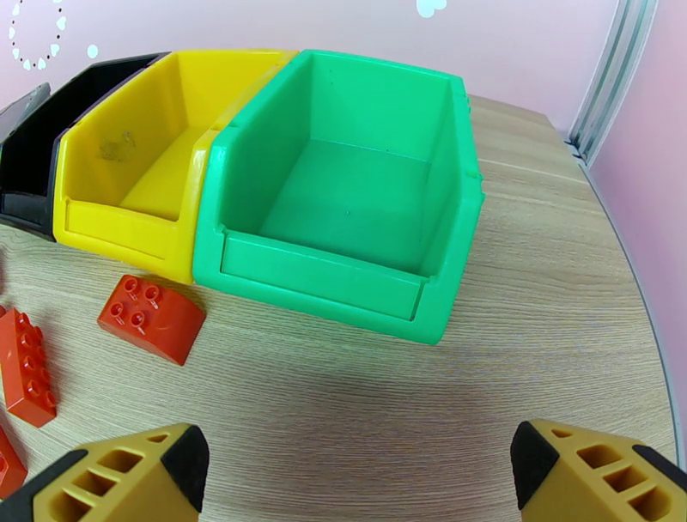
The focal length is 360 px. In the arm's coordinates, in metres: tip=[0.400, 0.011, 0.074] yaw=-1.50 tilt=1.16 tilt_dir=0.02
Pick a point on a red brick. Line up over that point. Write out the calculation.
Red brick: at (153, 318)
Where the gripper would land: (344, 475)
Error right in the image: about -0.099 m
Error up in the image: about 0.063 m
Image right, in the arm's axes = (cos(yaw), sin(yaw)) = (cos(-1.50), sin(-1.50)) = (0.071, -0.997)
Image up, in the arm's axes = (-sin(yaw), cos(yaw)) = (0.997, 0.071)
Move = error right * image right + error up * image up = -0.099 * (0.071, -0.997) + 0.063 * (0.997, 0.071) = (0.056, 0.103) m
Target = tip + move = (0.400, 0.011) + (0.056, 0.103) = (0.456, 0.114) m
Distance to move = sqrt(0.056^2 + 0.103^2) = 0.117 m
Lined up to begin with (within 0.02 m)? 0.117 >= 0.02, so no
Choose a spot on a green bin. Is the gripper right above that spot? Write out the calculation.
Green bin: at (343, 202)
Where the gripper would land: (344, 475)
Error right in the image: about -0.002 m
Error up in the image: about 0.169 m
Image right, in the arm's axes = (cos(yaw), sin(yaw)) = (cos(-1.50), sin(-1.50)) = (0.071, -0.997)
Image up, in the arm's axes = (-sin(yaw), cos(yaw)) = (0.997, 0.071)
Move = error right * image right + error up * image up = -0.002 * (0.071, -0.997) + 0.169 * (0.997, 0.071) = (0.168, 0.014) m
Target = tip + move = (0.400, 0.011) + (0.168, 0.014) = (0.568, 0.025) m
Distance to move = sqrt(0.168^2 + 0.014^2) = 0.169 m
Lined up (within 0.02 m)? 0.169 >= 0.02, so no
